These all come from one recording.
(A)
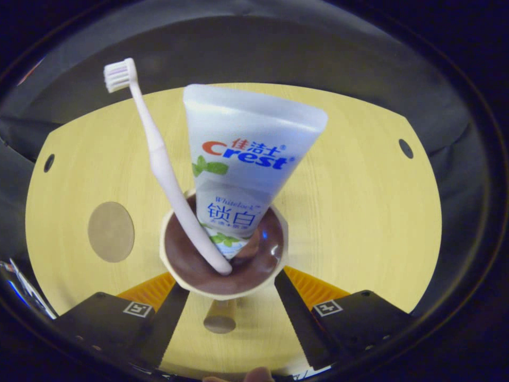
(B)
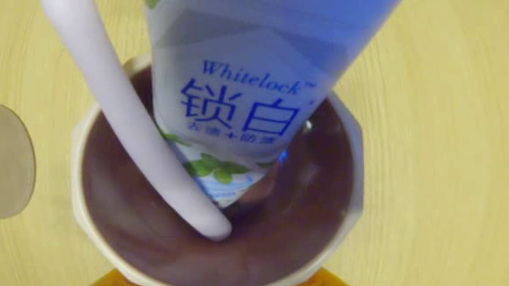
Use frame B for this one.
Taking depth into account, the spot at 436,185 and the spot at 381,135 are 6.7 cm apart.
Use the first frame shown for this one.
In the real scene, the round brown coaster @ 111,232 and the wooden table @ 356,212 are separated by 34.0 cm, point to point.
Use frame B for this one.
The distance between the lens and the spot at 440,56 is 20.3 cm.
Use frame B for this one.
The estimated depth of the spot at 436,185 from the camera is 19.2 cm.
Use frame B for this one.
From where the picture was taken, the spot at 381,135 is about 18.8 cm away.
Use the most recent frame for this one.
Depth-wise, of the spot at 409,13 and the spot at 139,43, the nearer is the spot at 139,43.
